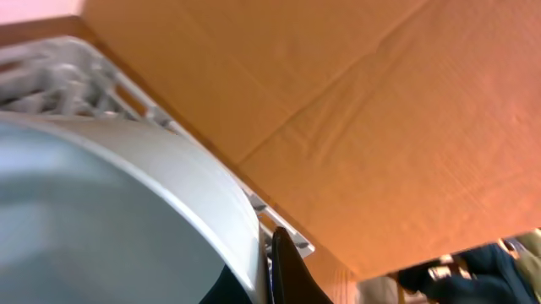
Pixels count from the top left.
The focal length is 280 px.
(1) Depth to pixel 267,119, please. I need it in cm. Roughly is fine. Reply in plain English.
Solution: Looking through the camera, pixel 267,119 is about 49cm away.
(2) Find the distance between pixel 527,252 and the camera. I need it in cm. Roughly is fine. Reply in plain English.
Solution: From the viewpoint of this photo, pixel 527,252 is 121cm away.
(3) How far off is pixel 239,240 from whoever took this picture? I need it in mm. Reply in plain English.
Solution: The distance between the lens and pixel 239,240 is 77mm.
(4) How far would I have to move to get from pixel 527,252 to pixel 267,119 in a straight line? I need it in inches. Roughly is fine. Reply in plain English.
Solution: Pixel 267,119 lies at a distance from pixel 527,252 of about 57in.
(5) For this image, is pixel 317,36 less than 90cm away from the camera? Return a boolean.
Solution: true
